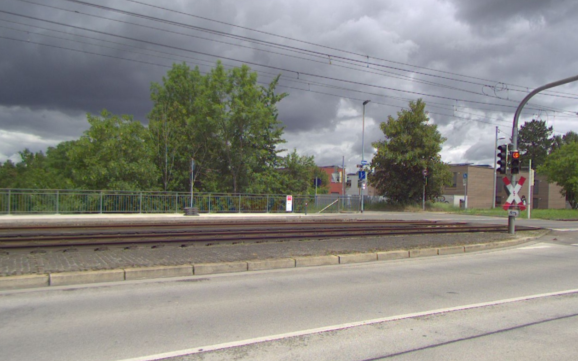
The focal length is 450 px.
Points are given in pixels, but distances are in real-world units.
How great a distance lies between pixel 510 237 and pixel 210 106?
68.1 feet

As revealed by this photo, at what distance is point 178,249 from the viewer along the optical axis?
32.8 feet

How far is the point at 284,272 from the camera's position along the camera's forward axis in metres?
8.52

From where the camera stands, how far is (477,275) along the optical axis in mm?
8609

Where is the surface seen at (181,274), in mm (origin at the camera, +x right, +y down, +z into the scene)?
(-1961, 1632, 8102)

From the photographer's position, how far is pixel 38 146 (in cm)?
5683

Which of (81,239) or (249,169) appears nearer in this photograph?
(81,239)

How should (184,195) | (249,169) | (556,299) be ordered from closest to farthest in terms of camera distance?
1. (556,299)
2. (184,195)
3. (249,169)

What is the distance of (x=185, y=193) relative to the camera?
30474 millimetres

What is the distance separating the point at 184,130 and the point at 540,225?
27158 mm

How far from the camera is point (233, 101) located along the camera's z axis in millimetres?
28281

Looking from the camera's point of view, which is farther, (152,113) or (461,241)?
(152,113)

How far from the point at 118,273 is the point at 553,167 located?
50.6 meters

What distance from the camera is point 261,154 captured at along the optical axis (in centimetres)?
3398

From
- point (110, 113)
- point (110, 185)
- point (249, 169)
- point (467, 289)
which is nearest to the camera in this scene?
point (467, 289)

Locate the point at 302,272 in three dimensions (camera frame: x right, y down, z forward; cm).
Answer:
(24, 169, 857)

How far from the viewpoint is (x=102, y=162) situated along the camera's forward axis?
25396mm

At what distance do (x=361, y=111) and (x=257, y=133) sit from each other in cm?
885

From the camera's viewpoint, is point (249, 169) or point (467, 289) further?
point (249, 169)

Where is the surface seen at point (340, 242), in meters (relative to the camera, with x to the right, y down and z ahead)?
(1.33, 1.56, 11.91)

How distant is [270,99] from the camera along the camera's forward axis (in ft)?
113

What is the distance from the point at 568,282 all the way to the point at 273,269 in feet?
17.5

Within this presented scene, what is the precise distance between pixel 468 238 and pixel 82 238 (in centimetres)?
1099
